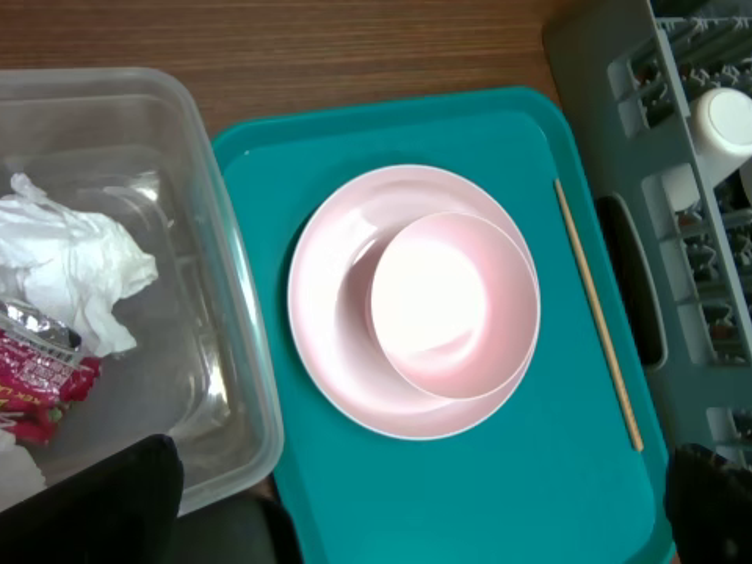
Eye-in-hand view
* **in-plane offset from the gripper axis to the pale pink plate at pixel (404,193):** Left: 1.5 cm, down: 2.9 cm.
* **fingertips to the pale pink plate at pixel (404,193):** 28.3 cm.
